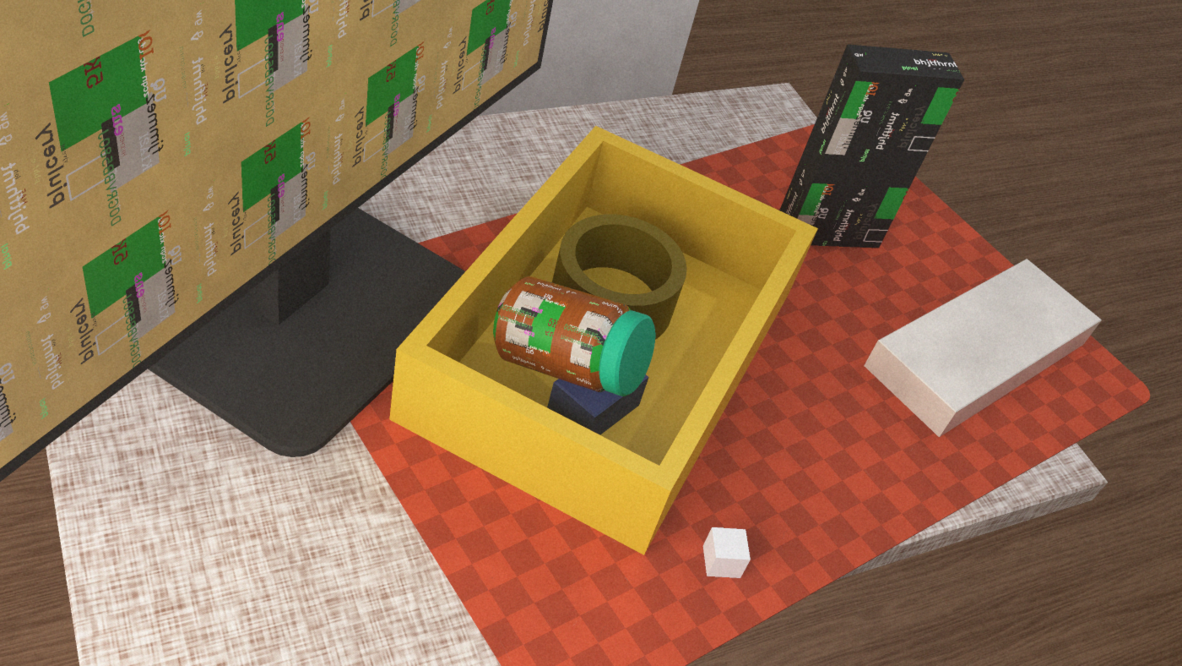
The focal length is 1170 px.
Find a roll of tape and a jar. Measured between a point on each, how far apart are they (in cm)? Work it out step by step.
Roll of tape: at (628, 255), depth ≈ 94.4 cm
Jar: at (574, 336), depth ≈ 78.4 cm
Difference in the image plane ≈ 7.7 cm
Depth difference = 94.4 - 78.4 = 16.0 cm
Total distance = sqrt(difference in the image plane^2 + depth difference^2) = sqrt(7.7^2 + 16.0^2) = 17.8 cm
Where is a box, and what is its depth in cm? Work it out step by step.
Position in the image: (980, 346)
Edges: (954, 298), (1012, 389)
Span in pixels = sqrt((1012 - 954)^2 + (389 - 298)^2) = 108 px
Actual span ≈ 8.9 cm
Depth = focal length * actual span / span in pixels = 1170 * 8.9 / 108 = 96.4 cm
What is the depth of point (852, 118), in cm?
92.4
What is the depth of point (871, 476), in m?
0.86
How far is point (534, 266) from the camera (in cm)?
93.3
